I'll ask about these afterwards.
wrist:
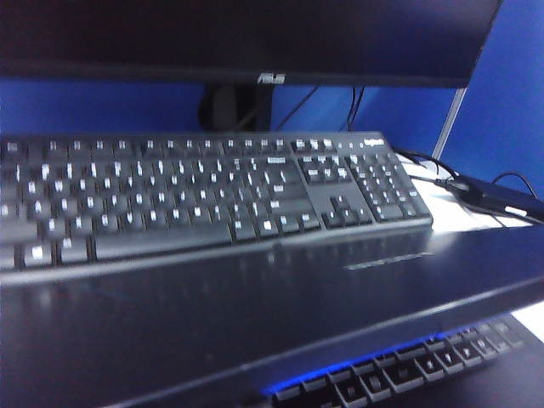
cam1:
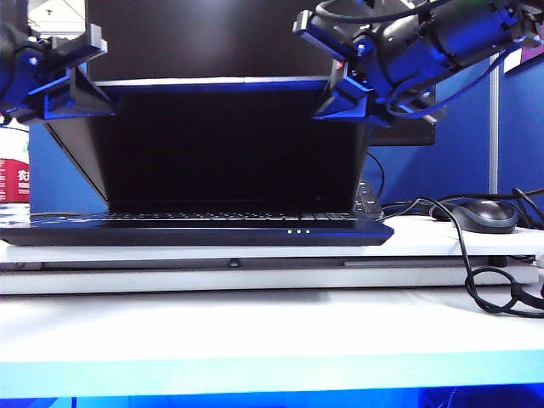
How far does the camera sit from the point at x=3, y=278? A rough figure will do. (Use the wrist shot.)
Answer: roughly 272 mm
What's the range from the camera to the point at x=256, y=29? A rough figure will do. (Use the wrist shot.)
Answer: roughly 346 mm
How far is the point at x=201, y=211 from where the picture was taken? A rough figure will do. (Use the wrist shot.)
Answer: roughly 352 mm
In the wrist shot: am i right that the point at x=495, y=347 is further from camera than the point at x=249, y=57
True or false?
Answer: false
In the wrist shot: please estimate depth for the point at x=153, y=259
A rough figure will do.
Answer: roughly 315 mm
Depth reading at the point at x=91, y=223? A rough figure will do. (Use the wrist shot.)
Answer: roughly 315 mm
